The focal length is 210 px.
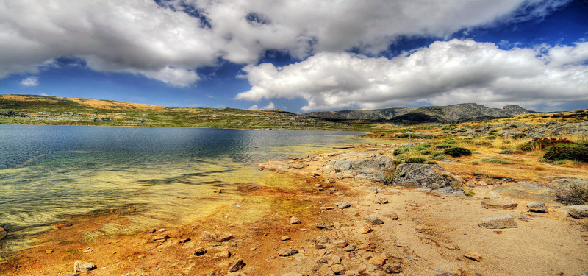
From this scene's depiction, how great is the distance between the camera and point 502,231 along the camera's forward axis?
7.37 m

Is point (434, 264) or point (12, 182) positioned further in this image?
point (12, 182)

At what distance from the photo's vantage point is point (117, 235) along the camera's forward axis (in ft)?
27.9

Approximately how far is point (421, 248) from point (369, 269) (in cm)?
233

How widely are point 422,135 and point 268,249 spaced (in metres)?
75.4

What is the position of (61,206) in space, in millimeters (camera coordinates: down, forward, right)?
(3762, 11578, -12801)

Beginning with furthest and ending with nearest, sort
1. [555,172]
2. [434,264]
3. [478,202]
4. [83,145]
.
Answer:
[83,145] > [555,172] > [478,202] > [434,264]

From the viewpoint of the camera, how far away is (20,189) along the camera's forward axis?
14344mm

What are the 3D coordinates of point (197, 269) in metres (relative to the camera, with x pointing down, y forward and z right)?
(3.93, 6.28, -2.88)

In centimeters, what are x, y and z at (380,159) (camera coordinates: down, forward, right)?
(210, 2077, 852)

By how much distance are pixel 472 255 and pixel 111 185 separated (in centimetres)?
2144

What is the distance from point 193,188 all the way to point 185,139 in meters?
53.9

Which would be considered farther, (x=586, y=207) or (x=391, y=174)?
(x=391, y=174)

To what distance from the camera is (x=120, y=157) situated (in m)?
29.3

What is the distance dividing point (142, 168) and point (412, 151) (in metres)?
31.5

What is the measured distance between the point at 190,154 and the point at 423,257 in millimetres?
34944

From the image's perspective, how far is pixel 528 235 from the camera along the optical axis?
6820 mm

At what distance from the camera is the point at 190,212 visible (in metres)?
11.2

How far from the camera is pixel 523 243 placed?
6441 millimetres

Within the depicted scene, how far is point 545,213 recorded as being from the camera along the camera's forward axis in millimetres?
8609

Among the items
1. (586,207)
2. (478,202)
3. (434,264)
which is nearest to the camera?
(434,264)

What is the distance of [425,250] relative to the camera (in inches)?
267

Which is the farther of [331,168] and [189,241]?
[331,168]
